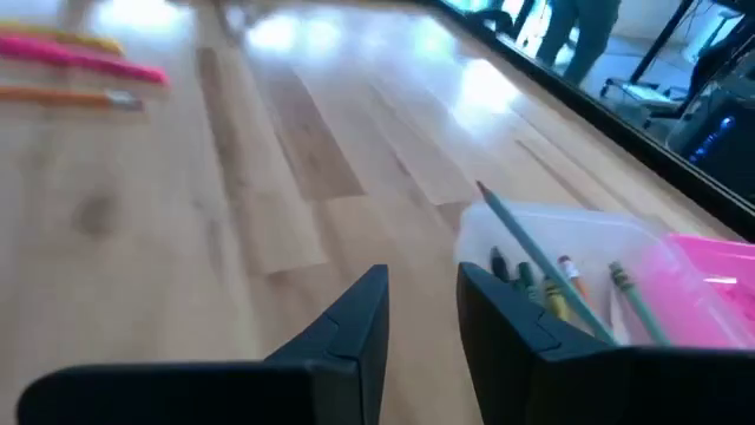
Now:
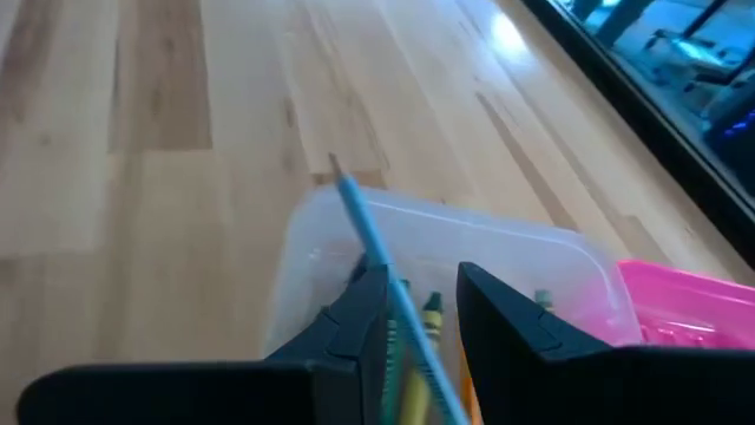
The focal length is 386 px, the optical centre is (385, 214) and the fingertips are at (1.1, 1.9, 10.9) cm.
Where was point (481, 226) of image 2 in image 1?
[589, 220]
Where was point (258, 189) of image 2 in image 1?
[406, 217]
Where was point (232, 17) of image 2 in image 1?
[335, 103]
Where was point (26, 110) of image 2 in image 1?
[244, 178]
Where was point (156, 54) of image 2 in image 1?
[301, 135]
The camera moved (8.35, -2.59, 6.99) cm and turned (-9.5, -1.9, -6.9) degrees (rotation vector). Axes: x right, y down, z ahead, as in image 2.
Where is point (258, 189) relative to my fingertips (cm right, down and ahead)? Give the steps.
Match in image 1: (406, 217)
Lens distortion: small
With the camera's turn undone = (406, 217) rotated by (9.5, 1.9, 6.9) degrees = (423, 156)
Disparity in x = 423 − 258 = 165 px
Pixels from centre = 423 − 385 = 38 px
Depth = (focal length × move right − pixels from centre × move ahead) / disparity = (386 × 8.35 − 38 × 6.99) / 165 = (3223.1 − 265.62) / 165 = 2957.48 / 165 = 17.9 cm
Right of the camera = (x − centre x) × depth / focal length = (258 − 385) × 17.9 / 386 = -5.9 cm
Down from the camera = (y − centre y) × depth / focal length = (189 − 214) × 17.9 / 386 = -1.2 cm
Offset = (right, down, depth) − fingertips = (-5.9, -1.2, 17.9) − (1.1, 1.9, 10.9) = (-7.0, -3.1, 7.0) cm
Would the fingertips close on that exact spot? no
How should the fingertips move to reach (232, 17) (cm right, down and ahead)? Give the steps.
Match in image 1: (335, 103)
Lens distortion: small
With the camera's turn undone = (335, 103) rotated by (9.5, 1.9, 6.9) degrees = (364, 25)
Disparity in x = 364 − 232 = 132 px
Pixels from centre = 364 − 385 = -21 px
Depth = (focal length × move right − pixels from centre × move ahead) / disparity = (386 × 8.35 − (-21) × 6.99) / 132 = (3223.1 − (-146.79)) / 132 = 3369.89 / 132 = 25.5 cm
Right of the camera ≈ -10.2 cm
Down from the camera ≈ -13.2 cm
Offset = (right, down, depth) − fingertips = (-10.2, -13.2, 25.5) − (1.1, 1.9, 10.9) = (-11.3, -15.1, 14.6) cm
Would the fingertips close on that exact spot? no
